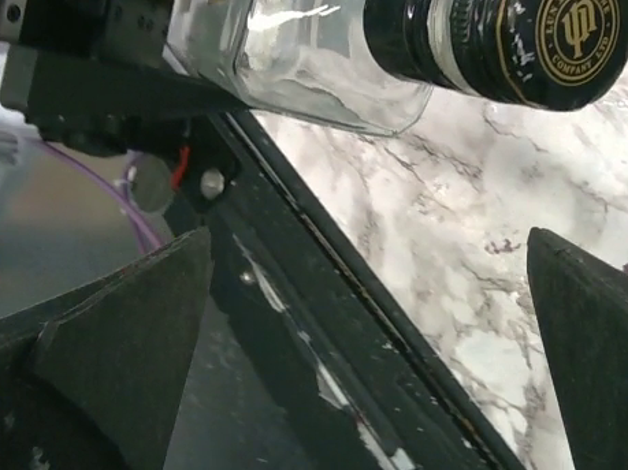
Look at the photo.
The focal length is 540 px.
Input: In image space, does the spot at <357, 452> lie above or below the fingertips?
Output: below
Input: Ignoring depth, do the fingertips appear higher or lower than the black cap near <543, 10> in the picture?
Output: lower
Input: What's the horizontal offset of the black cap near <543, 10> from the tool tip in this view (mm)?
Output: right by 29 mm
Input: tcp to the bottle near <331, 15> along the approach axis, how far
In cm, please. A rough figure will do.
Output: 5 cm
